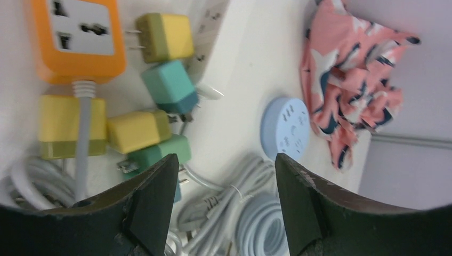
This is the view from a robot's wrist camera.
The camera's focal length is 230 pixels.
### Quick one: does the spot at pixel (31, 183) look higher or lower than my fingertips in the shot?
lower

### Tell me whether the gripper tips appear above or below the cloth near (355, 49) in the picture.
below

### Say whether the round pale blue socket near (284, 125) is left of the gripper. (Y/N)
N

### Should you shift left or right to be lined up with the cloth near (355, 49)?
right

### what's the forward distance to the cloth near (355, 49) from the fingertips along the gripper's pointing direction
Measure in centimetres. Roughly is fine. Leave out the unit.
29

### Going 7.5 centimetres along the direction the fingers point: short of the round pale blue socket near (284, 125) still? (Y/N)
Y

